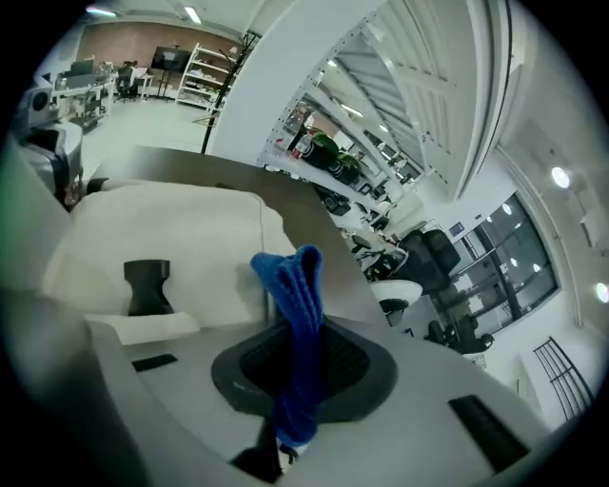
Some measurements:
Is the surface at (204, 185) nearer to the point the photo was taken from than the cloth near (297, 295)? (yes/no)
no

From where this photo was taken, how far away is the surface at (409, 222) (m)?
4.250

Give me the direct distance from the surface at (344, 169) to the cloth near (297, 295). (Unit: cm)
134.8

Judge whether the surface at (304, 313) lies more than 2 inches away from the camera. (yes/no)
yes

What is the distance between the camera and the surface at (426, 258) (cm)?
89.0

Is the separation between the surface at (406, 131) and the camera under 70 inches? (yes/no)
yes

